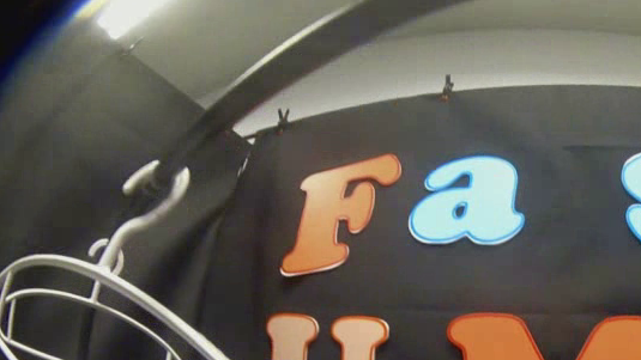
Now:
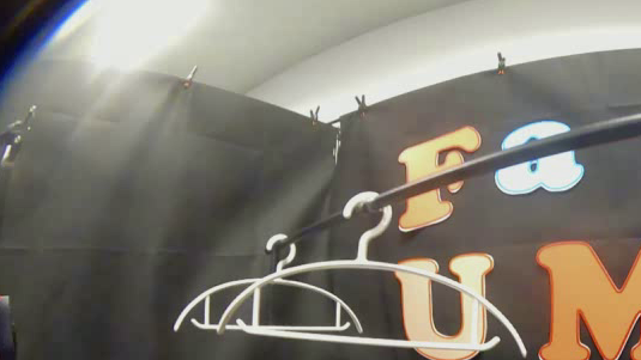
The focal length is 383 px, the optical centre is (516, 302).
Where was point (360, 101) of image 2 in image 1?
[282, 115]
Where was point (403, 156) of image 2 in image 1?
[306, 182]
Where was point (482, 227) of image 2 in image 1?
[382, 282]
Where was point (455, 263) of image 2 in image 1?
[340, 327]
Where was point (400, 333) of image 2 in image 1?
out of view
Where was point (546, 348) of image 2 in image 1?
out of view
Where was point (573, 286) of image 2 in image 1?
out of view
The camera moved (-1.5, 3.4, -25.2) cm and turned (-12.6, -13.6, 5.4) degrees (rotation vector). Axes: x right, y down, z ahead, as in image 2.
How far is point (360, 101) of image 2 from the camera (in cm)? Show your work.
Match in image 1: (282, 115)
Lens distortion: too large to triangulate
Estimated depth ≈ 127.3 cm
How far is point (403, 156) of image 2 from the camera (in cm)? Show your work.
Match in image 1: (306, 182)
Lens distortion: too large to triangulate
Estimated depth ≈ 115.7 cm
